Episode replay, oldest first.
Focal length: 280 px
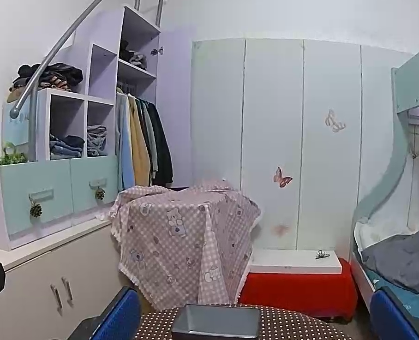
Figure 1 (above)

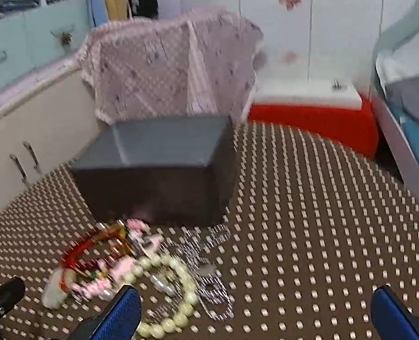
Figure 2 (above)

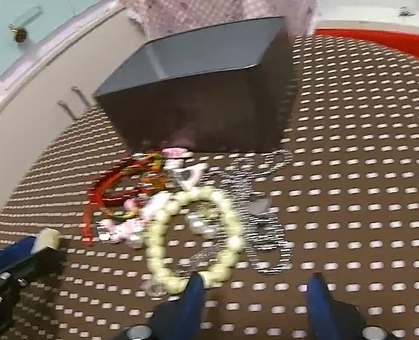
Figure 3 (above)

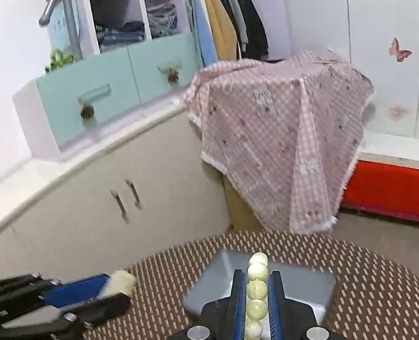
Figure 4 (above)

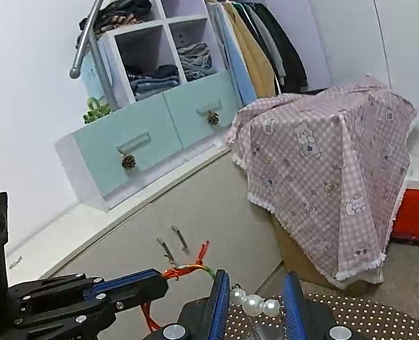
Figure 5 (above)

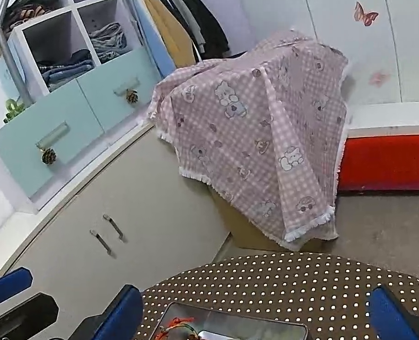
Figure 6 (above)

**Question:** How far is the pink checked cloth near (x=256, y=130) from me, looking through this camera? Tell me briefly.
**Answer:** Around 0.91m.

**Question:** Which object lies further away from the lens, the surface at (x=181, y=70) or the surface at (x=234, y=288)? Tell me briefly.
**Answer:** The farther one is the surface at (x=181, y=70).

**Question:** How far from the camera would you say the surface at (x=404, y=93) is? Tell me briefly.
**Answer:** Depth: 1.18m.

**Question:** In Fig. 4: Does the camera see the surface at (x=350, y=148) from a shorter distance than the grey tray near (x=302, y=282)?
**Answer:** no

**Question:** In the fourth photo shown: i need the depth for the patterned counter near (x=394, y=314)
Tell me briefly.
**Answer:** Looks like 0.25m.

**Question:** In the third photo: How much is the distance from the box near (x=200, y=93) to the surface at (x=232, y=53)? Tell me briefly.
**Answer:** I get 0.03m.

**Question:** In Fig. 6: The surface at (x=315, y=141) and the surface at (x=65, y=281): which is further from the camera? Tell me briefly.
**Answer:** I think the surface at (x=315, y=141).

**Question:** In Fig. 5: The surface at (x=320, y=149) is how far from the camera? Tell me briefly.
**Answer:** That's 0.91m.

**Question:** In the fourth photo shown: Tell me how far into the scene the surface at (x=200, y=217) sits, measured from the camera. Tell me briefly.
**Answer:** 1.27m, roughly.

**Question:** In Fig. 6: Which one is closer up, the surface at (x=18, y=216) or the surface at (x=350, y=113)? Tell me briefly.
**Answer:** The surface at (x=18, y=216) is in front.

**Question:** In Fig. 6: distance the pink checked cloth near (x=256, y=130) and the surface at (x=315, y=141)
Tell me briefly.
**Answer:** Estimated: 0.26m.

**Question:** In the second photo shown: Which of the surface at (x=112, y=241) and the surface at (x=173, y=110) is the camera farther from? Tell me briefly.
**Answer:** The surface at (x=173, y=110) is the more distant one.

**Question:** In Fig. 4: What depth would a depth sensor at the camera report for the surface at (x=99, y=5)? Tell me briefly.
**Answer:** The camera is 0.99m from the surface at (x=99, y=5).

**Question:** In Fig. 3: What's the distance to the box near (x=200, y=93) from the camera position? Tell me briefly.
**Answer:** That's 0.18m.

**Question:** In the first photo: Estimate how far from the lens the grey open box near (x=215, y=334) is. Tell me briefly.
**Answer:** Somewhere near 0.39m.

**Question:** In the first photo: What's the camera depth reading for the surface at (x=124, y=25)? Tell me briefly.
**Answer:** Estimated at 1.62m.

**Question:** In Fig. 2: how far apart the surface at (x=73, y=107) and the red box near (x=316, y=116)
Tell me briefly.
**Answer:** Just about 1.08m.

